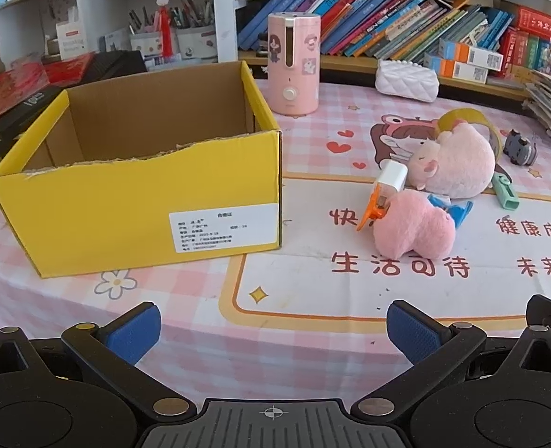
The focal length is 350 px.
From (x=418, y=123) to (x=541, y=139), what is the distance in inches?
11.26

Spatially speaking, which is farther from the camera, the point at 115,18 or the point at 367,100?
the point at 115,18

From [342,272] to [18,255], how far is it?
1.098ft

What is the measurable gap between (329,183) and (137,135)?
0.256 metres

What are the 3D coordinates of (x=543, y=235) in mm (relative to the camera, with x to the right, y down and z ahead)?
(313, 15, 322)

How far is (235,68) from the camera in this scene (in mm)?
409

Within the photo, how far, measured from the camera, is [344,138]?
0.481 metres

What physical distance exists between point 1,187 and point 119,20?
87.7 cm

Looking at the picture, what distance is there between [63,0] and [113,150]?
0.923 metres

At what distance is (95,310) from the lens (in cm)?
26.2

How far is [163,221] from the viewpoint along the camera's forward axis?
26.9 centimetres

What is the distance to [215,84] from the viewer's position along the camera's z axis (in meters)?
0.417

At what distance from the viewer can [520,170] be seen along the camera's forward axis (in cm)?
43.0

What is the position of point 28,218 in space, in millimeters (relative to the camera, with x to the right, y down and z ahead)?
(-201, -4, 233)

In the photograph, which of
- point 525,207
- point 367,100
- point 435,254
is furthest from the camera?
point 367,100

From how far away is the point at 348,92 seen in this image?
24.70 inches

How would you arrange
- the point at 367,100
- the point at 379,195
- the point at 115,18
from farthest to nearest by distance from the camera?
1. the point at 115,18
2. the point at 367,100
3. the point at 379,195

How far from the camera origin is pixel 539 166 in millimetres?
444

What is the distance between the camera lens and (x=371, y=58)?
0.705 m

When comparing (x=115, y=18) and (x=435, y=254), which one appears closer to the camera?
(x=435, y=254)

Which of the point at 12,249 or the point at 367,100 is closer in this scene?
the point at 12,249

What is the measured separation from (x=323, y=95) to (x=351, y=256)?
404 mm

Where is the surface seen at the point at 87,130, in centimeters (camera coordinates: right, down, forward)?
(-24.5, -12.1, 39.8)
